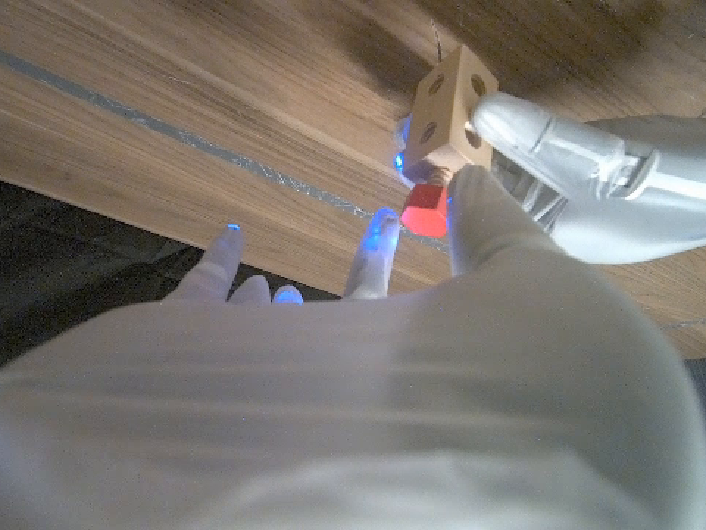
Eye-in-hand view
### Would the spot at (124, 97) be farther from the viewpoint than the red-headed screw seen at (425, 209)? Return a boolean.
true

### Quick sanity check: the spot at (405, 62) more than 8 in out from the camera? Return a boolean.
true

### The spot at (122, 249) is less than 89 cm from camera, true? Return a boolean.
true

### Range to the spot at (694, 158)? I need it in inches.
5.9 in

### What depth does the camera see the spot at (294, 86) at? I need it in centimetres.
28.5 cm

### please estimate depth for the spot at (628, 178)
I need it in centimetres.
15.6 cm

